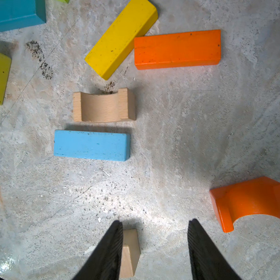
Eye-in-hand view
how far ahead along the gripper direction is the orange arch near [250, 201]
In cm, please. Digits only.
5.1
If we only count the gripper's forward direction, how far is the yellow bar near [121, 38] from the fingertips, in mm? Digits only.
137
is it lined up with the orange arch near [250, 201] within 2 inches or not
no
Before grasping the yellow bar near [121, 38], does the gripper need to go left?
yes
